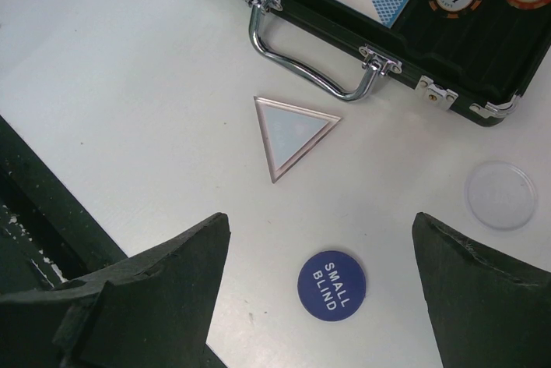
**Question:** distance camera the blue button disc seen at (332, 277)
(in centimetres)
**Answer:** 23.5 centimetres from the camera.

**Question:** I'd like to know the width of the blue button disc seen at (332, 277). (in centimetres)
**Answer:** roughly 4.7 centimetres

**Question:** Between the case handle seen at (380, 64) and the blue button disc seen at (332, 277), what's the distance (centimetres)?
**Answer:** My estimate is 15.4 centimetres.

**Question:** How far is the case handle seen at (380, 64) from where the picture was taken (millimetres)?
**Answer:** About 237 millimetres.

